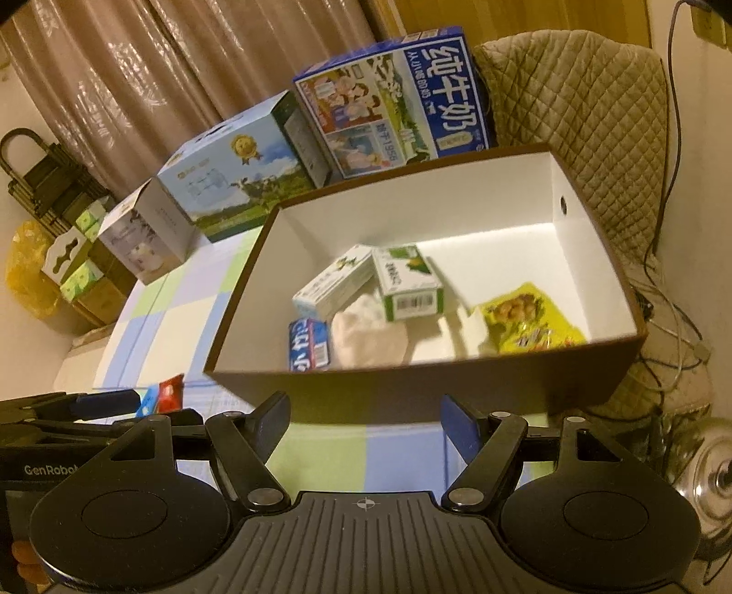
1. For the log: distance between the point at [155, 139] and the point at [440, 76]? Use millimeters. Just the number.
1592
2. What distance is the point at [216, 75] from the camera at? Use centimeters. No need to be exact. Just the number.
111
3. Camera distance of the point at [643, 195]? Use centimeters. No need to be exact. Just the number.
51
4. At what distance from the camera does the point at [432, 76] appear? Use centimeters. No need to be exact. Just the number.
41
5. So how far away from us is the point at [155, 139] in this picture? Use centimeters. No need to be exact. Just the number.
133
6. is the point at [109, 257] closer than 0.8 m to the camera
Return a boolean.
false
